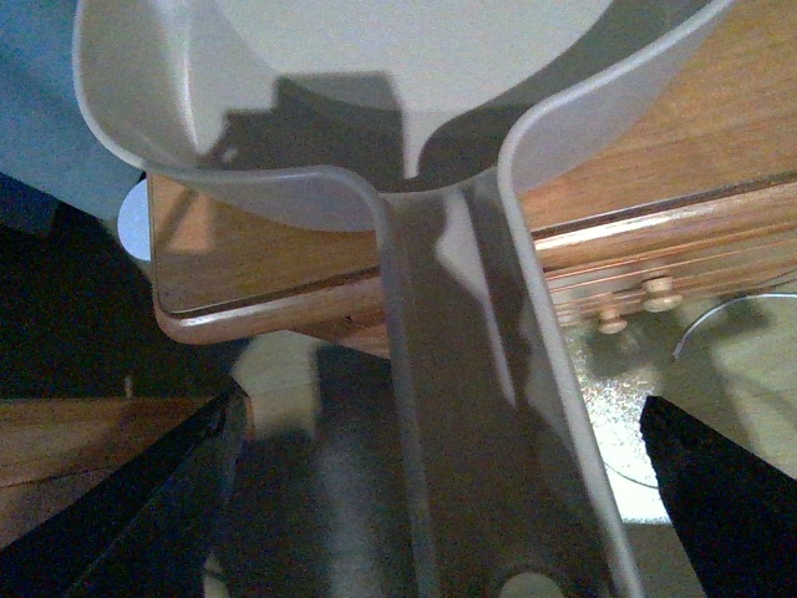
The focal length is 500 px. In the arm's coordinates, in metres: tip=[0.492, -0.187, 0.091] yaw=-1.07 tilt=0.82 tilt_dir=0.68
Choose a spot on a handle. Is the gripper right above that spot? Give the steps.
Handle: at (473, 425)
Going straight down, the gripper lands at: (441, 410)
Gap right in the image: about 0.007 m
Gap up in the image: about -0.004 m
Image right, in the arm's axes = (cos(yaw), sin(yaw)) = (cos(-1.07), sin(-1.07)) = (0.480, -0.877)
Image up, in the arm's axes = (-sin(yaw), cos(yaw)) = (0.877, 0.480)
Move = gap right * image right + gap up * image up = 0.007 * (0.480, -0.877) + (-0.004) * (0.877, 0.480) = (0.000, -0.008) m
Goal = tip + move = (0.492, -0.187) + (0.000, -0.008) = (0.492, -0.195) m
Length of the move = sqrt(0.000^2 + (-0.008)^2) = 0.008 m
Lined up (within 0.02 m)? 0.008 < 0.02, so yes
